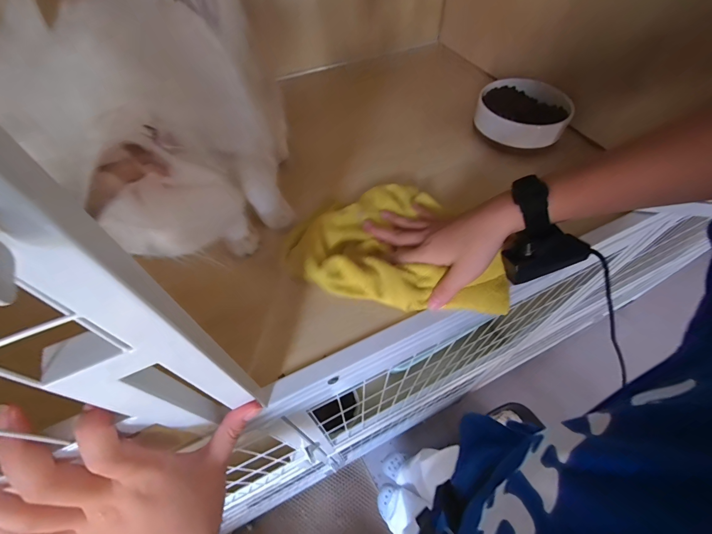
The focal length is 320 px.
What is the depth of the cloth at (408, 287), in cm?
37.7
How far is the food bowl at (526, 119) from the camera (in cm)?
50.1
